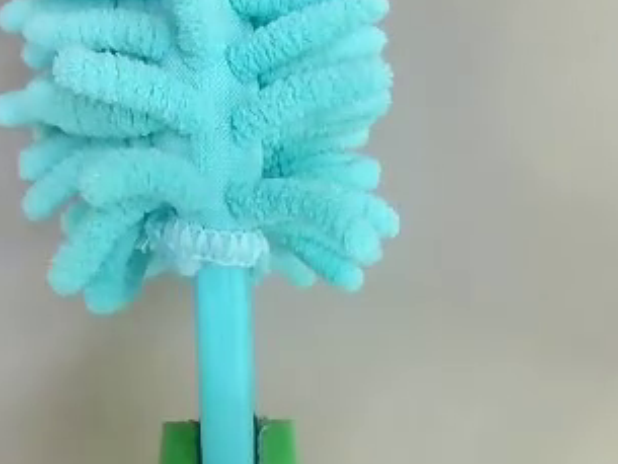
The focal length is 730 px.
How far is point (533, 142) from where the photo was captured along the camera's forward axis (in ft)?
1.003

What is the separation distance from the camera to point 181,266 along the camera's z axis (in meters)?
0.120

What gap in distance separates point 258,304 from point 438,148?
95mm

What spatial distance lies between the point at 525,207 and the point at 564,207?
2.1cm

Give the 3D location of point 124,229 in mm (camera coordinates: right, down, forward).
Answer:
(-30, 0, 116)

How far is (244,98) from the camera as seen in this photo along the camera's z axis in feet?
0.394

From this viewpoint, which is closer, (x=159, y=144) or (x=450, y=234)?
(x=159, y=144)

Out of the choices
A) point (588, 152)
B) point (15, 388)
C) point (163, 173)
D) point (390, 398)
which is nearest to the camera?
point (163, 173)

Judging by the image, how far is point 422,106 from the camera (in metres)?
0.288

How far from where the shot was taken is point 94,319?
0.813 feet

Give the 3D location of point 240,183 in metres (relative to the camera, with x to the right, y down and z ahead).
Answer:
(-0.011, -0.008, 0.121)

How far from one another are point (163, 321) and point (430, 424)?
0.383 feet

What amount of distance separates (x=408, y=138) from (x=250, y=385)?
7.05 inches

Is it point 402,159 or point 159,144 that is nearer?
point 159,144

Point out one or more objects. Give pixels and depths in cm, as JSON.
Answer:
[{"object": "teal fluffy duster", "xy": [205, 49], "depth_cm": 11.5}]

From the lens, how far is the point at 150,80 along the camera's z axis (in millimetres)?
110

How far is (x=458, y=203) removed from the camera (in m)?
0.293

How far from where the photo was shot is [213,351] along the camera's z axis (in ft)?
0.404
